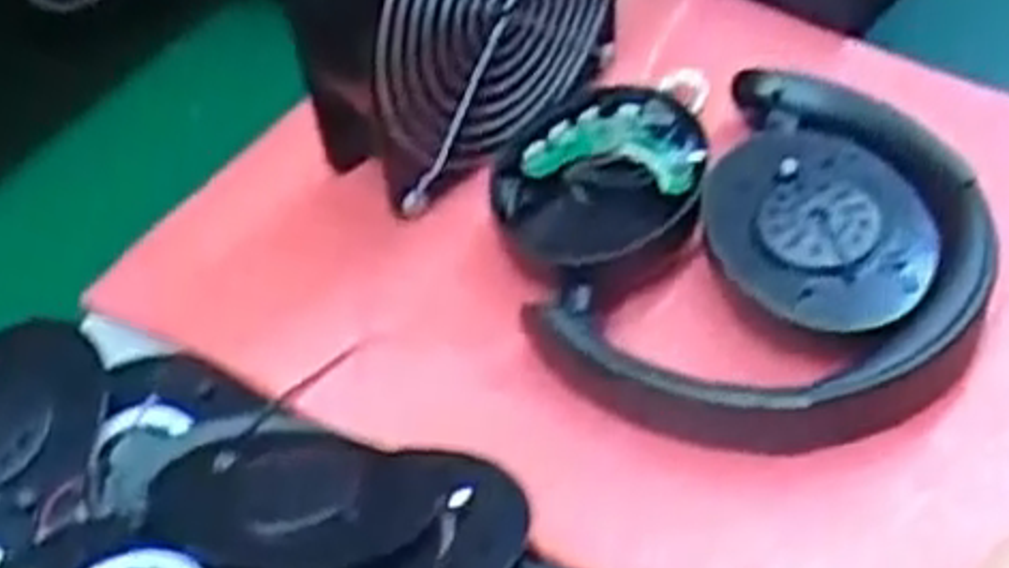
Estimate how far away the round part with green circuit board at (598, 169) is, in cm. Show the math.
Edges: (491, 176), (704, 176)
Real size ≈ 7.5 cm
Size in pixels = 704 - 491 = 213 px
Focal length ≈ 1410 px
Depth = focal length × real size / size in pixels = 1410 × 7.5 / 213 = 49.6 cm
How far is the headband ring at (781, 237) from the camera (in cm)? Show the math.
Edges: (926, 128), (654, 430)
Real size ≈ 13.5 cm
Size in pixels = √((926 - 654)² + (430 - 128)²) = 406 px
Depth = focal length × real size / size in pixels = 1410 × 13.5 / 406 = 46.9 cm
